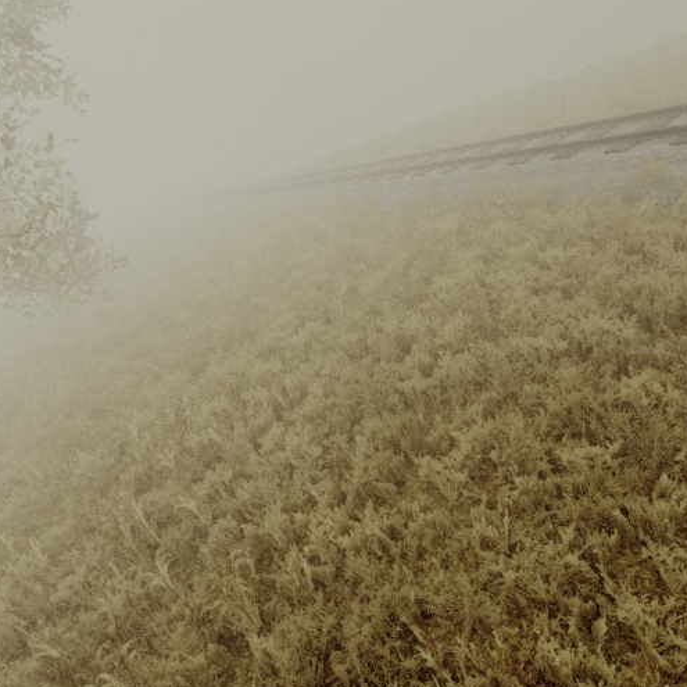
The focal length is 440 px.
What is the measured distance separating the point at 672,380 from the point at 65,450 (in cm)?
878

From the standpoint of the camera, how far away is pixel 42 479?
6.73 metres

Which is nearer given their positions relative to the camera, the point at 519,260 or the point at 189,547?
the point at 189,547

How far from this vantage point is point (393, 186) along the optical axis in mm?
14819

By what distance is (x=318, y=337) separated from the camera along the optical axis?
830cm

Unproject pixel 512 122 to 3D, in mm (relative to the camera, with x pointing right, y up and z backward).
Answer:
(6374, 8388, -16805)

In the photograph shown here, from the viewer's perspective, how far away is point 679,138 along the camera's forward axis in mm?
8625

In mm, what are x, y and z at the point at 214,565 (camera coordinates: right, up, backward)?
(-1147, -1949, -3946)

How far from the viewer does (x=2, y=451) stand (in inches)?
321

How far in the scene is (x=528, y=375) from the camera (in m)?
5.56

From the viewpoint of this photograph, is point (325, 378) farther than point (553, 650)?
Yes

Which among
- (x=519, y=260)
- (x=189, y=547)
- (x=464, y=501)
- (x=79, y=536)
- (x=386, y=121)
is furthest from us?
(x=386, y=121)

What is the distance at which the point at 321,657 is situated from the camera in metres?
3.48

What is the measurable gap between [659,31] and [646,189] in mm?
33504

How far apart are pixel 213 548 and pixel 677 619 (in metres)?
4.15

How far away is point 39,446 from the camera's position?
8919mm

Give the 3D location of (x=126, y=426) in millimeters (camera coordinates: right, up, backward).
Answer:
(-3416, -1296, -6890)

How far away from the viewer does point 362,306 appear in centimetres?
810

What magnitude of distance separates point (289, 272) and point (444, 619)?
8.88 metres

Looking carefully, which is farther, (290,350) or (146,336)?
(146,336)

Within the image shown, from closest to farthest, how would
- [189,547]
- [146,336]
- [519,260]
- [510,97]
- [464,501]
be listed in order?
[464,501] → [189,547] → [519,260] → [146,336] → [510,97]
